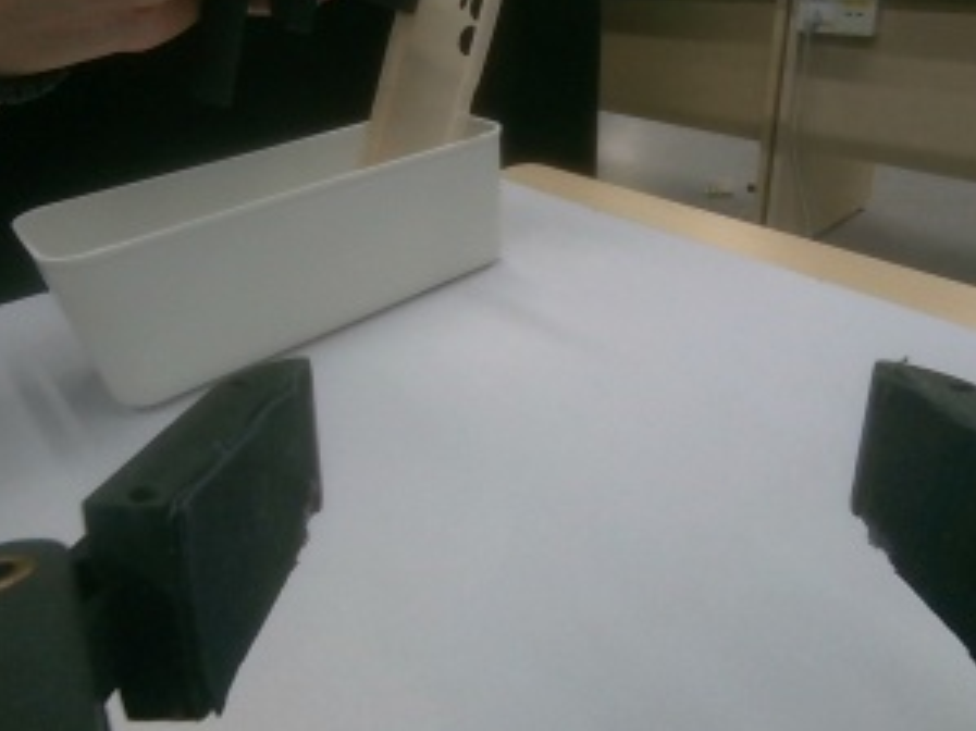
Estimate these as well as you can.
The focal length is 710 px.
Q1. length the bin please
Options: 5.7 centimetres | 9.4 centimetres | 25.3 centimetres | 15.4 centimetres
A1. 25.3 centimetres

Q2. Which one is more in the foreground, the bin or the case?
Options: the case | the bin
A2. the bin

